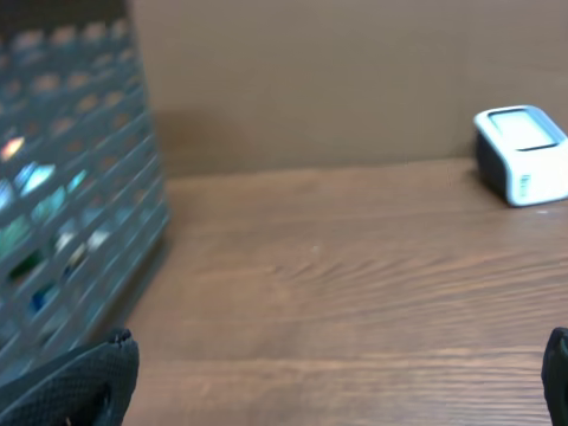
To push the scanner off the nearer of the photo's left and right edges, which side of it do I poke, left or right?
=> Left
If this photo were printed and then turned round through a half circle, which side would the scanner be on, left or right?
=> Left
